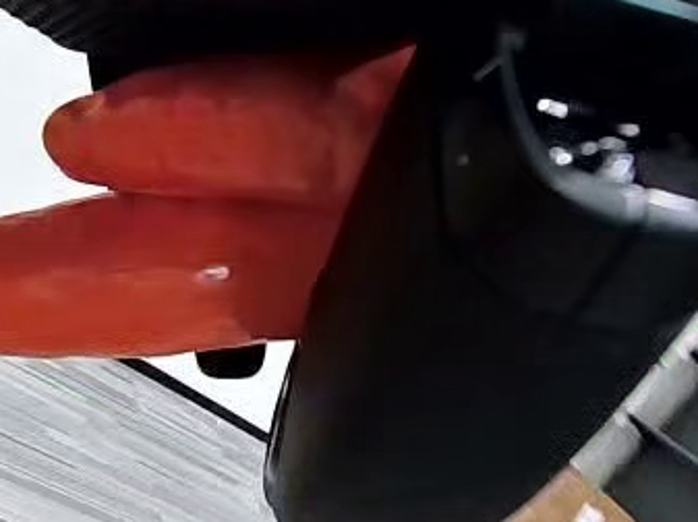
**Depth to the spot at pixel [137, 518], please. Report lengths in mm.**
1397 mm from the camera.

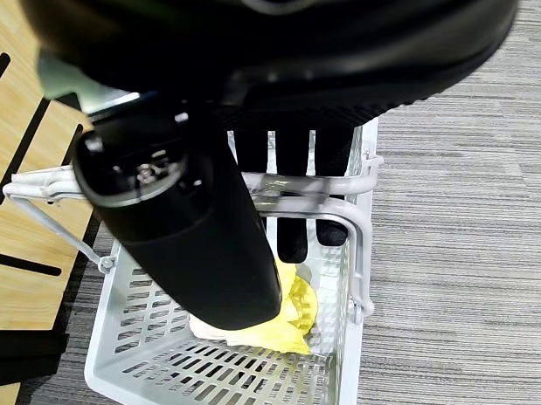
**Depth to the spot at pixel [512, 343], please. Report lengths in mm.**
510 mm from the camera.

